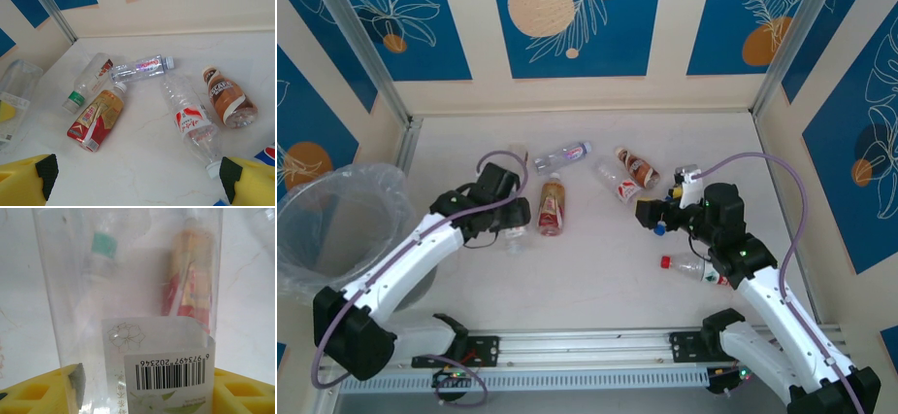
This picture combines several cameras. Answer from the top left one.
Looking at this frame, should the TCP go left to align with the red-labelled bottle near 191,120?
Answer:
no
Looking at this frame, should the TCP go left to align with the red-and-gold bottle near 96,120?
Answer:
yes
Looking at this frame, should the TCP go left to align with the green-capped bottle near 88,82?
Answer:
yes
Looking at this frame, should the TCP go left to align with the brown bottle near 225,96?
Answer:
no
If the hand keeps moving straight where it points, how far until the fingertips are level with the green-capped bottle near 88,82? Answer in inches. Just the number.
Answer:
15.1
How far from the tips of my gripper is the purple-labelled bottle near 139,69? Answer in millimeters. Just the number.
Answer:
374
